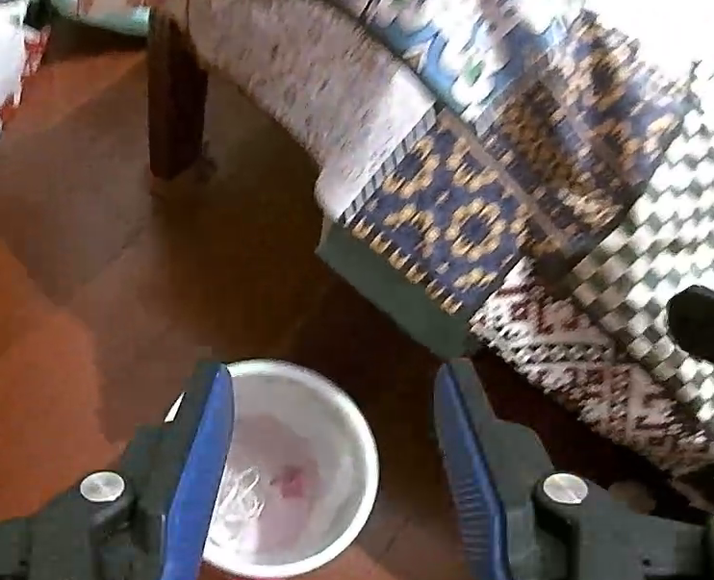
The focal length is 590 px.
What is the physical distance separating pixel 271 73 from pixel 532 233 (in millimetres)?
233

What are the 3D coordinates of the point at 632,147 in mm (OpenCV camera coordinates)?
(191, -94, 368)

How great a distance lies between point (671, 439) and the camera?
0.419m

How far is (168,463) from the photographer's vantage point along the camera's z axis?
0.290 ft

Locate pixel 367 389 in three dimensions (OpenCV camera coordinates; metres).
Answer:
(0.013, 0.123, 0.725)

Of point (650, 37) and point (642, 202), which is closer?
point (642, 202)

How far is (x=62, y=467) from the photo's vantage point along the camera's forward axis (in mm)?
583

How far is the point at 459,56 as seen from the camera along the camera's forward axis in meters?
0.354

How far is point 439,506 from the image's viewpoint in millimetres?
686

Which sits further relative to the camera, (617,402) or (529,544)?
(617,402)

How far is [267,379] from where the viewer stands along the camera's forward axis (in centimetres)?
51.3

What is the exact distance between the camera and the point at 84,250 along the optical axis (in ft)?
2.273

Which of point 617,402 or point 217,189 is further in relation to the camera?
point 217,189

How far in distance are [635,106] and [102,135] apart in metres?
0.692

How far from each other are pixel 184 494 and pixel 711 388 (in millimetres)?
439

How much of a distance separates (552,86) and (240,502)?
507 mm

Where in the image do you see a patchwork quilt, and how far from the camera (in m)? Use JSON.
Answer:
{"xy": [528, 41], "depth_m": 0.350}

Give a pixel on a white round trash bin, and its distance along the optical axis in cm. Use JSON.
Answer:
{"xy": [325, 425], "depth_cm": 54.4}

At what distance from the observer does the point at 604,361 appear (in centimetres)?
42.0
